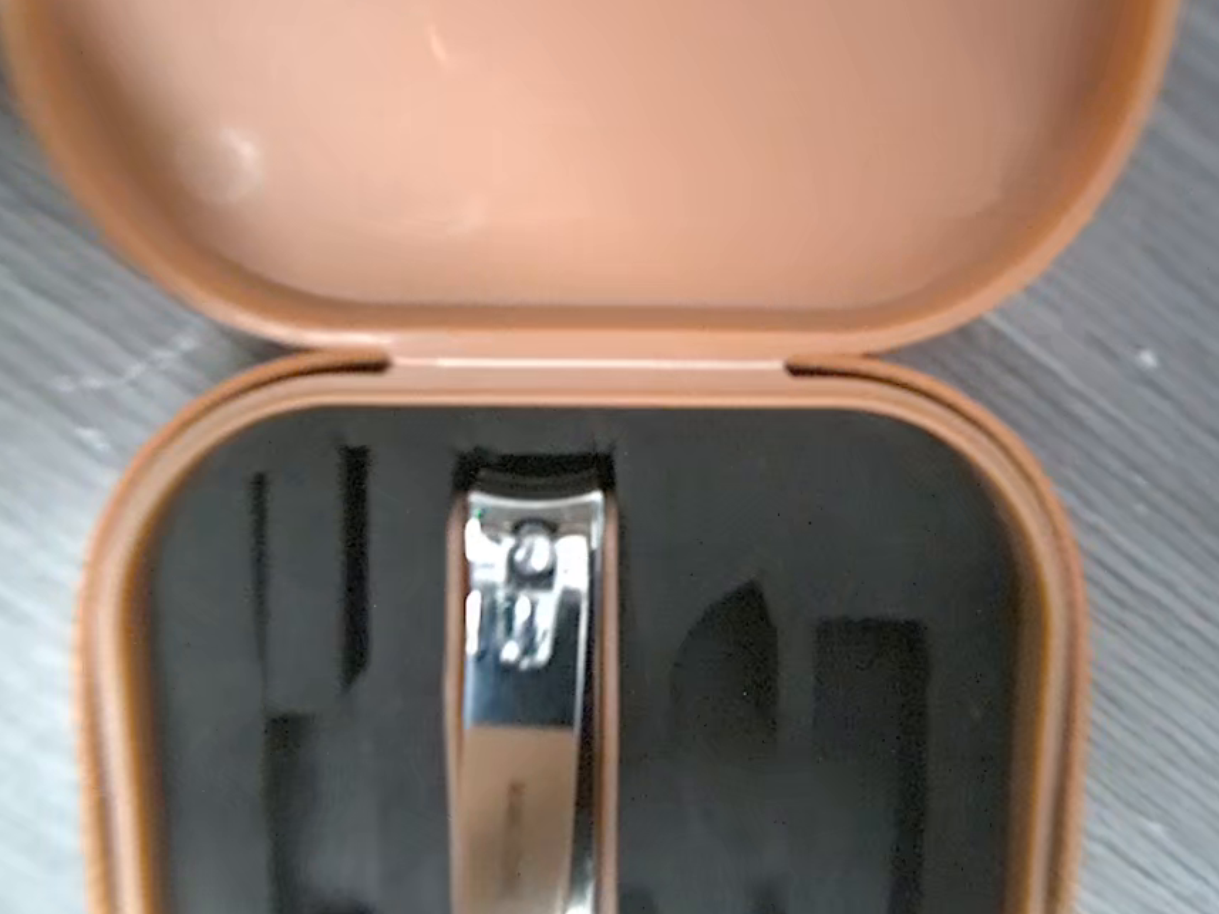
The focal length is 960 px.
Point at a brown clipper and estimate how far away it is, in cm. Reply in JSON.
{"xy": [529, 764], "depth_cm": 10.0}
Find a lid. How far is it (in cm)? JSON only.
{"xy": [565, 26], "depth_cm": 8.7}
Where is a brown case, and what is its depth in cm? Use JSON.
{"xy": [121, 764], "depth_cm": 10.0}
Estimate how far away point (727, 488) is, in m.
0.100
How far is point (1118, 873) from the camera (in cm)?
12.8
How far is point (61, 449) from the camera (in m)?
0.116
